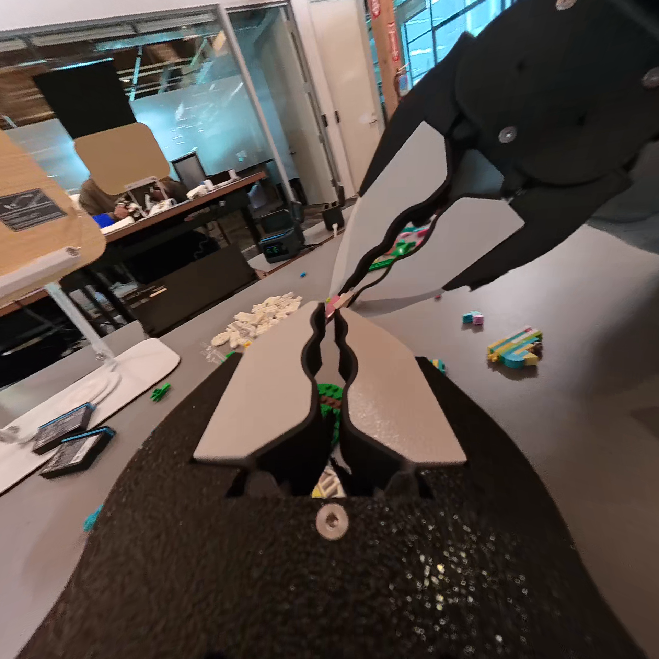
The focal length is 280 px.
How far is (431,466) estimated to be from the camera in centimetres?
6.3

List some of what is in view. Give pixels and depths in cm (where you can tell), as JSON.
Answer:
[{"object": "thin pink plate", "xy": [331, 307]}, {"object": "long wooden desk", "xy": [200, 201], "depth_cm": 154.2}, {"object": "timber post", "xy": [386, 53], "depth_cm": 296.0}, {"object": "grey counter", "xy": [534, 410], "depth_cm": 17.7}, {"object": "person", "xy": [107, 203], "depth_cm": 178.5}]

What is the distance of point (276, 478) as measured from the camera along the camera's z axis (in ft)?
0.228

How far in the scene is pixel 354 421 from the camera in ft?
0.237

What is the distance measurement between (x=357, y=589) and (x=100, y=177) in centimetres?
179.7

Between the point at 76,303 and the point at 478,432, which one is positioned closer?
the point at 478,432

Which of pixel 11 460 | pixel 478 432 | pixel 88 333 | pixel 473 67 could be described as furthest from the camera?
pixel 88 333

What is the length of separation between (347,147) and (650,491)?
529.5 centimetres

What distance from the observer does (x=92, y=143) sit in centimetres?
121.4

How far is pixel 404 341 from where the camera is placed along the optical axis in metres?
0.269

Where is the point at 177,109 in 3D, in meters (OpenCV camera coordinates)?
(-1.747, -2.523, 3.173)

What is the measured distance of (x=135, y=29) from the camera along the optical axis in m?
2.790

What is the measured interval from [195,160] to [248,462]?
2.856 metres

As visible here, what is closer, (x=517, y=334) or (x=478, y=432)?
(x=478, y=432)

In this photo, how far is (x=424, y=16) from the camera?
168.11 inches

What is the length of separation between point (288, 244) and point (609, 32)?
0.528 meters

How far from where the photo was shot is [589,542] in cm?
12.3

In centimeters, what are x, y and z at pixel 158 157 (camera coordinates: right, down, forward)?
(-86.2, -86.7, 139.0)
